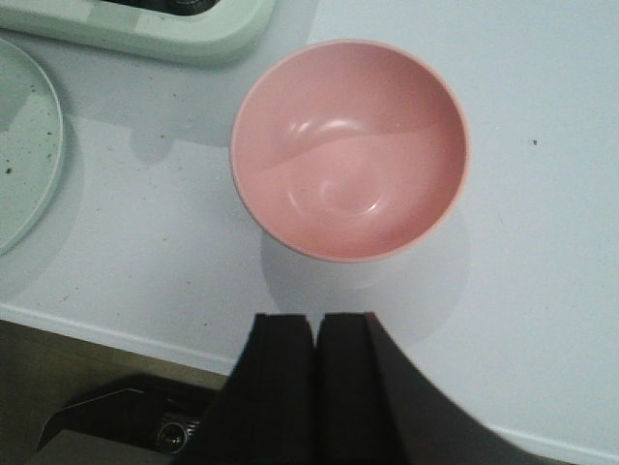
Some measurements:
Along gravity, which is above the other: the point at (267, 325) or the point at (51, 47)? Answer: The point at (267, 325).
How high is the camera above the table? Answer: ~30.8 centimetres.
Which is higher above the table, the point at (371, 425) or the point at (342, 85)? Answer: The point at (371, 425).
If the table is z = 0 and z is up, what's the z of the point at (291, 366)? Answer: ~21.7 centimetres.
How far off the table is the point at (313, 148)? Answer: ~1.6 centimetres.
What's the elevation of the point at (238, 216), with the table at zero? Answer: ~0.0 centimetres.
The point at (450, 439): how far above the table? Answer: ~23.2 centimetres.
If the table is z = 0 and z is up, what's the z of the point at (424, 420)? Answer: ~22.9 centimetres.
